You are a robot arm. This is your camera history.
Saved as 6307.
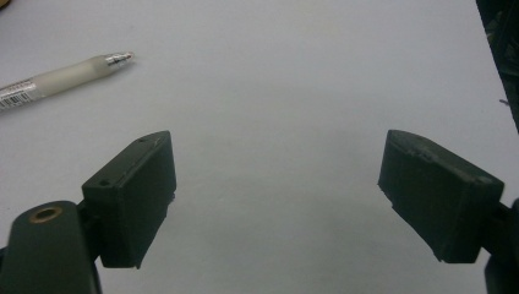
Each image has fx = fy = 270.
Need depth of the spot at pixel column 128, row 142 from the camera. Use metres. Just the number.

0.138

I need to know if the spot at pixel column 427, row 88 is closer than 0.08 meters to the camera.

No.

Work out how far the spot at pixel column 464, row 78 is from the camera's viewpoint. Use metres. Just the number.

0.163

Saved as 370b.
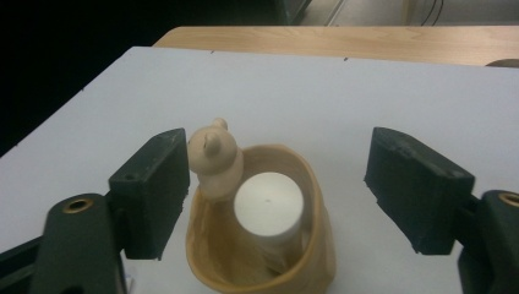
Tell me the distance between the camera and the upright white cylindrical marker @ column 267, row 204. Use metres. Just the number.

0.102

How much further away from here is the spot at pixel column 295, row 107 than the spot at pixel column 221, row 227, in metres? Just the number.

0.125

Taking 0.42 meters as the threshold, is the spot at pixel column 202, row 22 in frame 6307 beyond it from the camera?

No.

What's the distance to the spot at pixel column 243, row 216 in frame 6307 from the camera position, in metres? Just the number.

0.121

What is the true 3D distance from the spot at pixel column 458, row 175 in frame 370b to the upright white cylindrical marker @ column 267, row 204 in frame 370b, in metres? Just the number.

0.061

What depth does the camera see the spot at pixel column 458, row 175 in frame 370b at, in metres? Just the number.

0.069

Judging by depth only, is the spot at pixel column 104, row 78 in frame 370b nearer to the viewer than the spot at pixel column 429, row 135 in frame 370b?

No.

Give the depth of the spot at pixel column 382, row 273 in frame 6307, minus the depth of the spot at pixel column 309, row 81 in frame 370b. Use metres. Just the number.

-0.186

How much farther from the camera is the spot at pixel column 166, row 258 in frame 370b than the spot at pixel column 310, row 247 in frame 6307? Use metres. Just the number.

0.092

